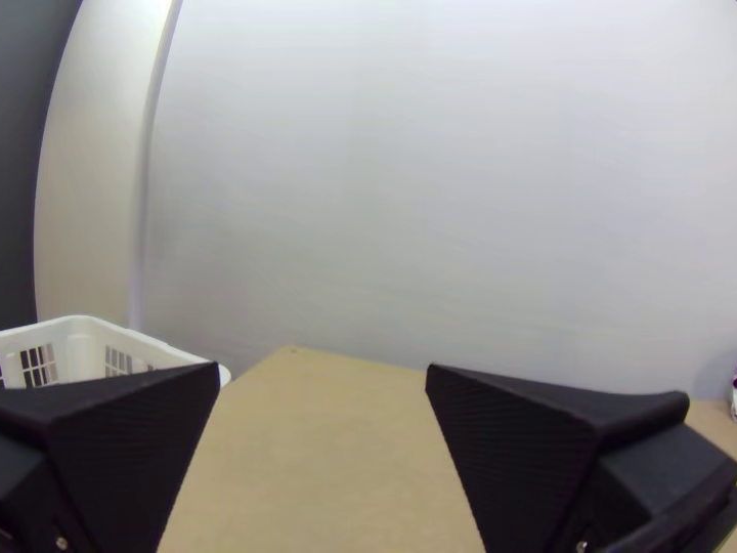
- Looking at this photo, what's the depth of the spot at pixel (173, 435)?
(A) 14.1 centimeters (B) 6.9 centimeters (C) 3.4 centimeters
- (B)
- Tell me the distance from the viewpoint to the spot at pixel (509, 274).
(A) 15.2 centimeters (B) 37.8 centimeters (C) 59.5 centimeters (D) 23.9 centimeters
- (C)
- The spot at pixel (166, 200) to the spot at pixel (339, 194), how far?
(A) 10.0 centimeters (B) 5.0 centimeters (C) 39.5 centimeters (D) 19.9 centimeters
- (C)
